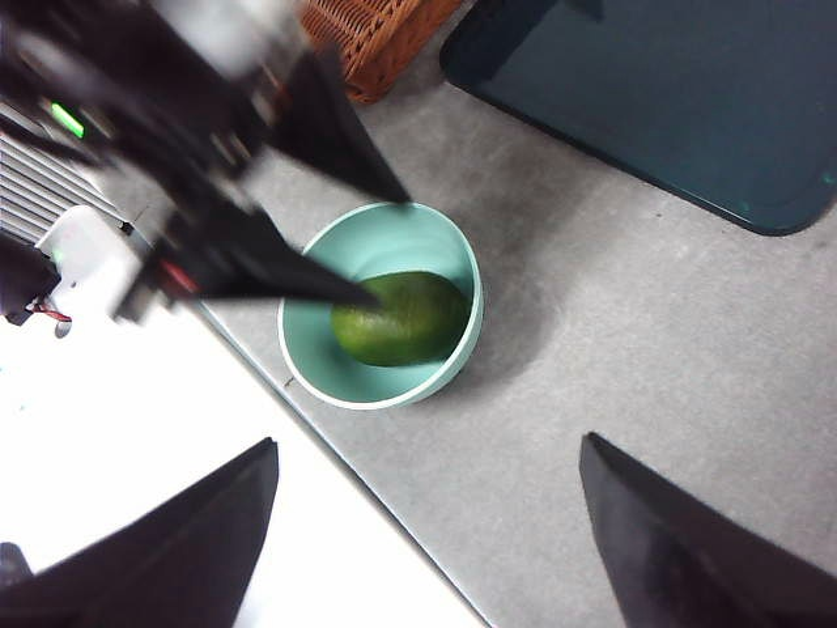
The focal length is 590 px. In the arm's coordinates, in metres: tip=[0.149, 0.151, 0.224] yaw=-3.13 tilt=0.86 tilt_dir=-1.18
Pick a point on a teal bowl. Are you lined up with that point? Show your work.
Teal bowl: pixel (382, 238)
Going straight down, the gripper lands at: (586, 524)
Error right in the picture ~ -0.100 m
Error up in the picture ~ 0.163 m
Picture right, in the arm's axes = (cos(yaw), sin(yaw)) = (cos(-3.13), sin(-3.13)) = (-1.000, -0.012)
Picture up, in the arm's axes = (-sin(yaw), cos(yaw)) = (0.012, -1.000)
Move = error right * picture right + error up * picture up = -0.100 * (-1.000, -0.012) + 0.163 * (0.012, -1.000) = (0.102, -0.162) m
Goal = tip + move = (0.149, 0.151) + (0.102, -0.162) = (0.251, -0.011) m
Length of the move = sqrt(0.102**2 + (-0.162)**2) = 0.191 m
Lined up (within 0.02 m)? 0.191 >= 0.02, so no
